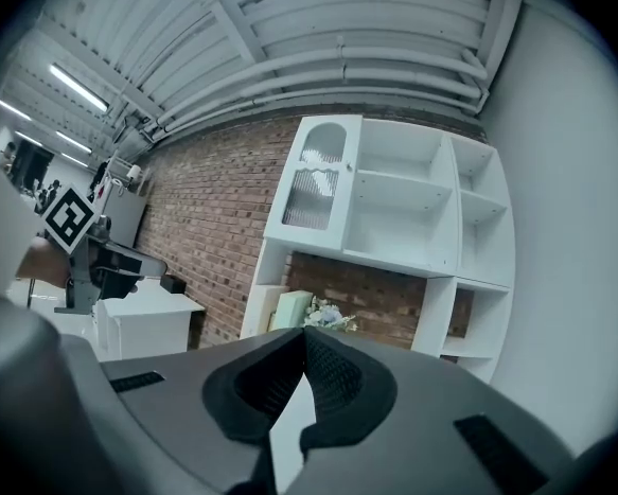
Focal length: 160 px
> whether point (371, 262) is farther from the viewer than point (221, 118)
No.
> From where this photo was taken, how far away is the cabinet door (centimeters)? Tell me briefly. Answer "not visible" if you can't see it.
Maybe 58.9 centimeters.
